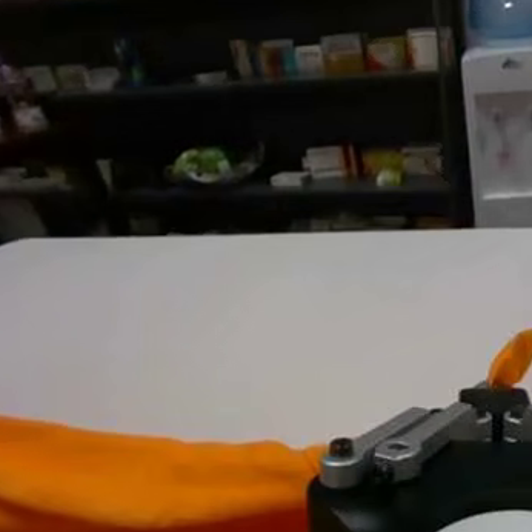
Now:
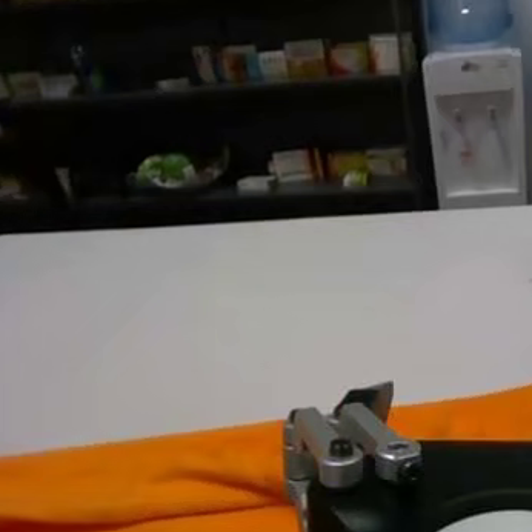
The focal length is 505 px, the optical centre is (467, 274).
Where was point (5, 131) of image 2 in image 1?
[50, 123]
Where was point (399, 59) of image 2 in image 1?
[437, 54]
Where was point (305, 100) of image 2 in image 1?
[341, 96]
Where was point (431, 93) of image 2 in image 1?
[469, 91]
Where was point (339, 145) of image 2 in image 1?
[374, 142]
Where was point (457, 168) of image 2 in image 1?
[494, 170]
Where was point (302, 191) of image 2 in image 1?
[334, 188]
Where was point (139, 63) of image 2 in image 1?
[179, 57]
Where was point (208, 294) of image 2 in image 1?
[219, 318]
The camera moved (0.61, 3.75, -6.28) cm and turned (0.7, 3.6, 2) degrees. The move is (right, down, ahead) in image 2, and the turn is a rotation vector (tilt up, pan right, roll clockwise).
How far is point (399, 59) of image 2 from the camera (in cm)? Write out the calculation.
In image 1: (437, 54)
Lens distortion: small
With the camera's turn undone = (437, 54) rotated by (-0.7, -3.6, -2) degrees = (398, 62)
Parallax in y = 62 - 59 = 3 px, too small to triangulate
Depth by eye ≈ 162.0 cm
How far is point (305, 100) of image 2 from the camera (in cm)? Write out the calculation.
In image 1: (341, 96)
Lens distortion: small
With the camera's turn undone = (341, 96) rotated by (-0.7, -3.6, -2) degrees = (301, 105)
Parallax in y = 105 - 100 = 5 px, too small to triangulate
Depth by eye ≈ 194.4 cm
